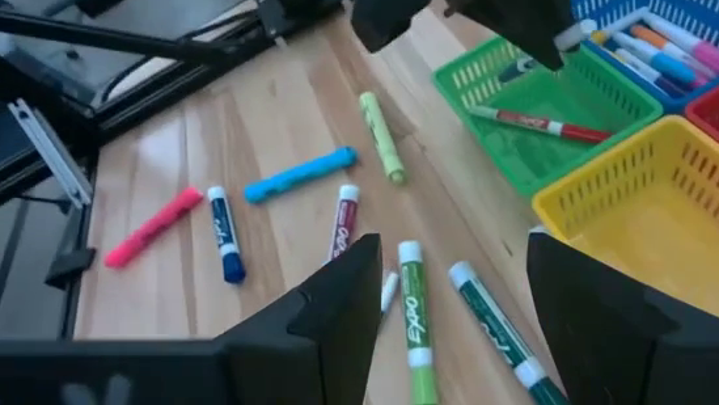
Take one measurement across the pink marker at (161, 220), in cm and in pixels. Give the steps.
Real span ≈ 11.8 cm
Edge pixels: (108, 266), (197, 191)
Apparent span = √((197 − 108)² + (266 − 191)²) = 116 px
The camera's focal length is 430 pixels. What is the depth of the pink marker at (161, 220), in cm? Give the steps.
Distance = focal length × real span ÷ apparent span = 430 × 11.8 ÷ 116 = 43.7 cm
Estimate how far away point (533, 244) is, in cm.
10.2
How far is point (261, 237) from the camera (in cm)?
40.9
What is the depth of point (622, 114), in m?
0.322
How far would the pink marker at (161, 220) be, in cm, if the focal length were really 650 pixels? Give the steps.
Distance = focal length × real span ÷ apparent span = 650 × 11.8 ÷ 116 = 66.1 cm
